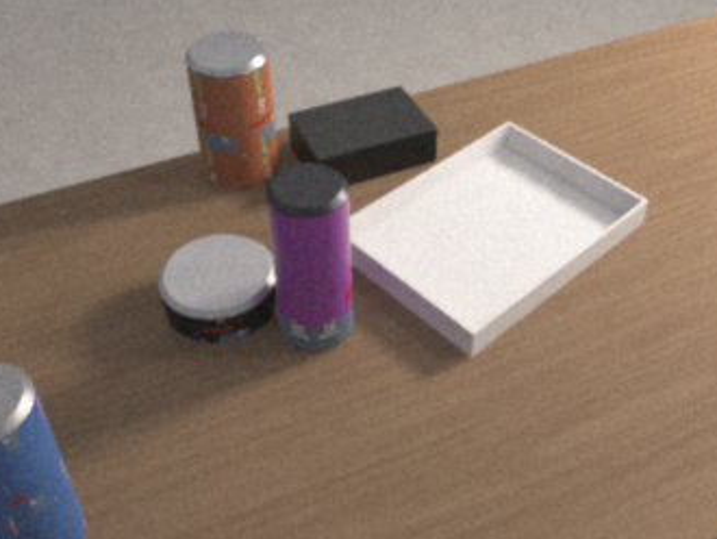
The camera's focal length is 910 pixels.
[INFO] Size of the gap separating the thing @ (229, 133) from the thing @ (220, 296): 8.7cm
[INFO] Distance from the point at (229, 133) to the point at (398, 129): 14.7cm
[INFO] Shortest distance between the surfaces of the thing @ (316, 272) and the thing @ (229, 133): 14.1cm
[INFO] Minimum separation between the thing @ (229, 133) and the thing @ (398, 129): 1.7cm
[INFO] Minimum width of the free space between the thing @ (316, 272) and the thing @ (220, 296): 0.6cm
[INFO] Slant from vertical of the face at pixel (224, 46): 90 degrees
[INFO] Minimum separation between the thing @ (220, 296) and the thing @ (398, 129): 10.0cm
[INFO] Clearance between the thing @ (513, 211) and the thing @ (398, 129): 2.4cm
